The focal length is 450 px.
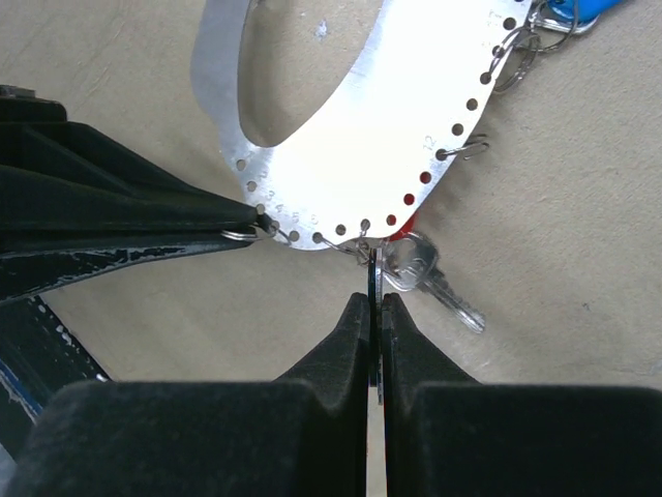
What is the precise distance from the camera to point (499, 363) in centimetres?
17.8

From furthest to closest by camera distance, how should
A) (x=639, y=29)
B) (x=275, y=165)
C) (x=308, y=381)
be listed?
(x=275, y=165)
(x=639, y=29)
(x=308, y=381)

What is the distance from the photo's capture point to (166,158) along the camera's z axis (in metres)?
0.23

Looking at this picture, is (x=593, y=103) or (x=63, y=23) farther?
(x=63, y=23)

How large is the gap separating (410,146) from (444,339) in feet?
0.27

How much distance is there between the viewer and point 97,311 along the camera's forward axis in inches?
10.79

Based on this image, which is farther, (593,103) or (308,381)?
(593,103)

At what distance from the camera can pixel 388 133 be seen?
17.2 cm

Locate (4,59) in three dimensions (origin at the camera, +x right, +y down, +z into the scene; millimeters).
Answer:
(-177, -103, 267)

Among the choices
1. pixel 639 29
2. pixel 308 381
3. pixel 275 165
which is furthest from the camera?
pixel 275 165

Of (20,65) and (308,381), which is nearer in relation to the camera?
(308,381)

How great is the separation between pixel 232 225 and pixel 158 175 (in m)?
0.04

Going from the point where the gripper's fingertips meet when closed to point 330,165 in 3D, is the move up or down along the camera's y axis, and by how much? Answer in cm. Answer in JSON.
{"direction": "up", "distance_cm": 5.1}

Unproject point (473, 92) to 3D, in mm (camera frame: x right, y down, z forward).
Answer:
(50, -55, 154)

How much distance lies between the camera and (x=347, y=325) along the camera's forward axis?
112 mm

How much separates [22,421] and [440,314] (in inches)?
11.29

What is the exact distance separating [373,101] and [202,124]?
0.09m

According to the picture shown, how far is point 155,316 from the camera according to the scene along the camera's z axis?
0.26 metres

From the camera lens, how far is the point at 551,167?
0.16 m

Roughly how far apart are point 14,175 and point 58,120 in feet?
0.19

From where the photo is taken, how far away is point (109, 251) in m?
0.15

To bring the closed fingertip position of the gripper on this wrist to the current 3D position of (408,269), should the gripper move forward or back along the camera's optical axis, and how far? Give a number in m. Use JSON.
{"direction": "forward", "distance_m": 0.035}

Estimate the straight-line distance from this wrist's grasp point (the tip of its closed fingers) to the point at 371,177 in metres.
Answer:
0.05

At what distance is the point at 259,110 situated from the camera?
0.20 metres

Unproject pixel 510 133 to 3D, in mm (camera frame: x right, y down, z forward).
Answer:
(67, -43, 161)

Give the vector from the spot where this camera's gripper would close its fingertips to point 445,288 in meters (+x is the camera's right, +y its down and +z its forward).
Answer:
(0.032, -0.001, 0.034)

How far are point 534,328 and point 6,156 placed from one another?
195mm
